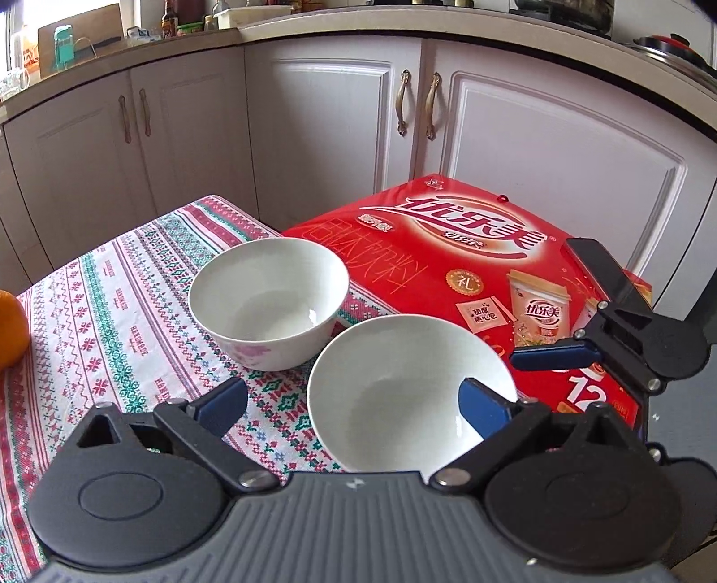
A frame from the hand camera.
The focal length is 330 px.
<question>So how far away from us is point (351,262) in this picture in millimeters? Roughly is fine. Spell it out.</question>
<answer>three hundred forty-one millimetres</answer>
<question>I'm wondering how far point (155,275) is from point (351,262). Answer in millimeters. Roughly is fine. Spell it out.</question>
<answer>two hundred eight millimetres</answer>
<question>Measure point (439,163) to point (127,252), straight line. Answer in millimeters. Roughly is fine. Spell it out.</question>
<answer>five hundred eighty-six millimetres</answer>
<question>From this vantage point, how far off is point (155,275) in millimeters? Roughly is fine. Spell it out.</question>
<answer>three hundred two millimetres</answer>
<question>How far away does point (548,360) sit from the point where this was shot in millimeters? Roughly is fine. Spell it out.</question>
<answer>one hundred seventy-three millimetres</answer>
